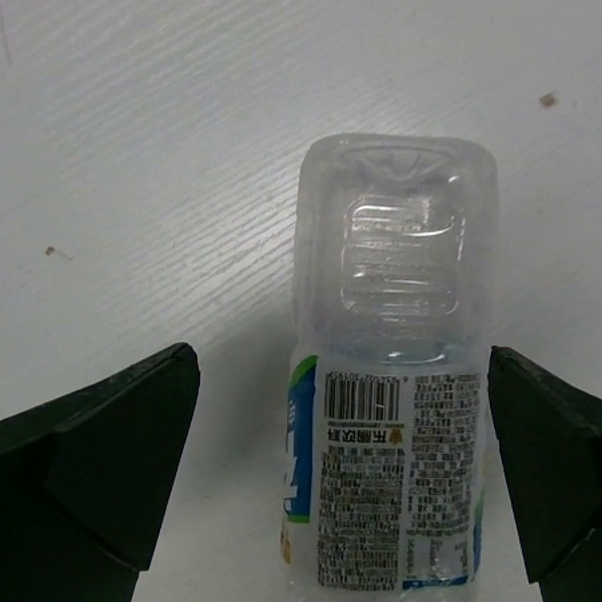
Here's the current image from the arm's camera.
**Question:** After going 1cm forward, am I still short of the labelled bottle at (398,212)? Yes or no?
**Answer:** Yes

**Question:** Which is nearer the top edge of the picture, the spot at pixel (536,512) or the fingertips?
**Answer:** The fingertips

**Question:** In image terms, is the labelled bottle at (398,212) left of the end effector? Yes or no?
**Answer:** No

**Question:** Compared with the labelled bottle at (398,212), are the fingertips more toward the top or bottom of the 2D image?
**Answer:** Bottom

